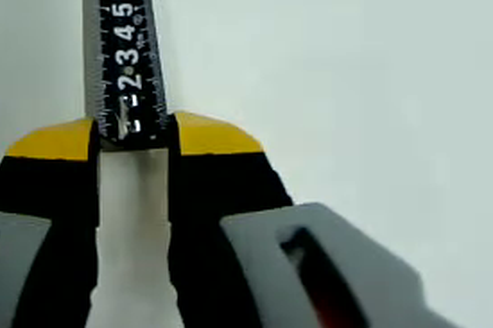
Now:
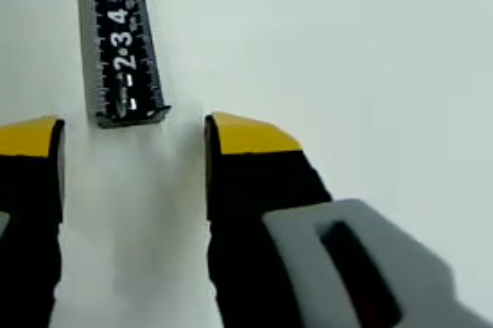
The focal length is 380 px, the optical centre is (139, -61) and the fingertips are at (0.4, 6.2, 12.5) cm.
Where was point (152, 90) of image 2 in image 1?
[158, 112]
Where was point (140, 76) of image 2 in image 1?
[146, 96]
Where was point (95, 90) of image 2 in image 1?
[97, 110]
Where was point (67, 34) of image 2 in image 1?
[72, 51]
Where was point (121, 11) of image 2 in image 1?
[127, 27]
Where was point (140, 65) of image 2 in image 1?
[146, 85]
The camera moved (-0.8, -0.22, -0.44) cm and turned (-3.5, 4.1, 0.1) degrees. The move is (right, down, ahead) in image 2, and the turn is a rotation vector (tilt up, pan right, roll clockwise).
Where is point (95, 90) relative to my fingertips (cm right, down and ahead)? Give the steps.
Same point in image 1: (97, 110)
Lens distortion: large, but it has little effect on this depth
With the camera's turn undone = (97, 110) rotated by (3.5, -4.1, -0.1) degrees = (71, 84)
Parallax in x = 71 - 95 = -24 px
Pixels from centre = 71 - 139 = -68 px
Depth = (focal length * move right - pixels from centre * move ahead) / parallax = (380 * (-0.8) - (-68) * (-0.44)) / (-24) = (-304 - 29.92) / (-24) = -333.92 / (-24) = 13.9 cm
Right of the camera: about -1.7 cm
Down from the camera: about 5.9 cm
Offset = (right, down, depth) - fingertips = (-1.7, 5.9, 13.9) - (0.4, 6.2, 12.5) = (-2.1, -0.3, 1.4) cm
Between the fingers? maybe
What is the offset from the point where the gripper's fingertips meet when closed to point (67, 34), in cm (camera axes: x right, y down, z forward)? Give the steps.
Same point in image 1: (72, 51)
Lens distortion: small
With the camera's turn undone = (72, 51) rotated by (3.5, -4.1, -0.1) degrees = (45, 28)
Parallax in x = 45 - 67 = -22 px
Pixels from centre = 45 - 139 = -94 px
Depth = (focal length * move right - pixels from centre * move ahead) / parallax = (380 * (-0.8) - (-94) * (-0.44)) / (-22) = (-304 - 41.36) / (-22) = -345.36 / (-22) = 15.7 cm
Right of the camera: about -3.1 cm
Down from the camera: about 4.1 cm
Offset = (right, down, depth) - fingertips = (-3.1, 4.1, 15.7) - (0.4, 6.2, 12.5) = (-3.5, -2.1, 3.2) cm
Between the fingers? no
